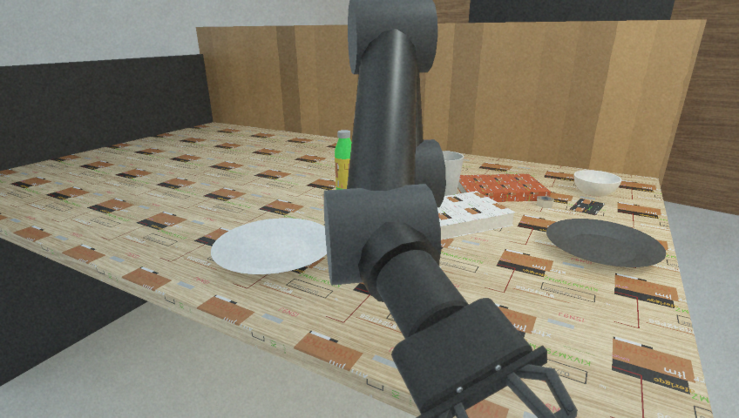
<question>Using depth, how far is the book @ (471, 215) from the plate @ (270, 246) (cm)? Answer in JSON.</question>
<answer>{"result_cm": 39.5}</answer>
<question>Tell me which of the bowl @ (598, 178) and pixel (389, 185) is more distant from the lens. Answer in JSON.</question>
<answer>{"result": "bowl @ (598, 178)"}</answer>
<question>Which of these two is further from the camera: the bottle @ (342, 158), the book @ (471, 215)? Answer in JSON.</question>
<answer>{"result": "bottle"}</answer>
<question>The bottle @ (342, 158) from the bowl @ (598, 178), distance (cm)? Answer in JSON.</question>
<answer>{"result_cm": 63.7}</answer>
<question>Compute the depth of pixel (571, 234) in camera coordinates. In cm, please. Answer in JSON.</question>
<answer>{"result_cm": 81.7}</answer>
